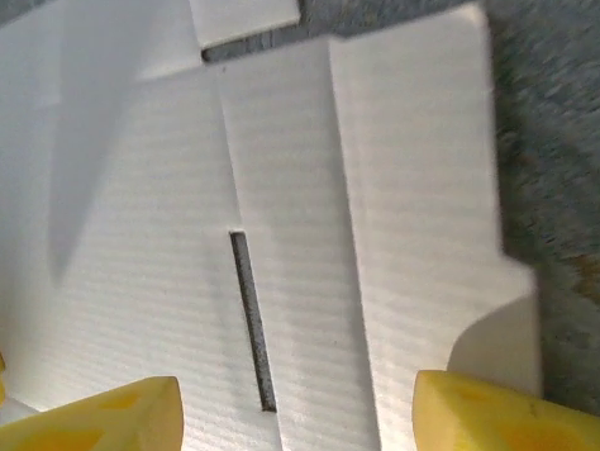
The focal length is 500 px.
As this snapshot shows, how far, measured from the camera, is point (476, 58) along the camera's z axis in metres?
0.081

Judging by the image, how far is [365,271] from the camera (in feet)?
0.347

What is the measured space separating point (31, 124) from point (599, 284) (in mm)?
172

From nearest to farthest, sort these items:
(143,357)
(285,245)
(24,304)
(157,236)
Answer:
(285,245) → (157,236) → (143,357) → (24,304)

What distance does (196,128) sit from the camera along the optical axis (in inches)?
4.83

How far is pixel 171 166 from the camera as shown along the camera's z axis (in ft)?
0.433

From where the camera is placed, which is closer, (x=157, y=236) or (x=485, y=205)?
(x=485, y=205)

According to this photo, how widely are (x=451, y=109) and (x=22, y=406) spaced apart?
0.255 meters

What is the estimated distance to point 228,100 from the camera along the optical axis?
0.114m

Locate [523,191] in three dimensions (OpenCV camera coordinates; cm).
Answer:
(3.8, -0.6, 8.3)

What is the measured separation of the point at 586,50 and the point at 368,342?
0.070 metres

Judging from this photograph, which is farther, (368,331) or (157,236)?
(157,236)

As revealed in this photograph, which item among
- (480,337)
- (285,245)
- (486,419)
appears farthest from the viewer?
(285,245)

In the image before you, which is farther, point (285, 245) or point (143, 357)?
point (143, 357)

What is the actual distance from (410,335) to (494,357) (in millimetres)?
17

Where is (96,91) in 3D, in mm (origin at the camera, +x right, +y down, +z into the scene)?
(-59, -39, 142)

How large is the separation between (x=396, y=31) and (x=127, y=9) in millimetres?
76

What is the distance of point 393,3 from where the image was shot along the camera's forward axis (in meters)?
0.087

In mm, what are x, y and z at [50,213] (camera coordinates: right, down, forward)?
(-91, -4, 177)

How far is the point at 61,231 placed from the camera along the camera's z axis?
0.175 metres

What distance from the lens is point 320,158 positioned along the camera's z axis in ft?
0.342

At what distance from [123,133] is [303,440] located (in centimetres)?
9.8

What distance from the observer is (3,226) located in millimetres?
203
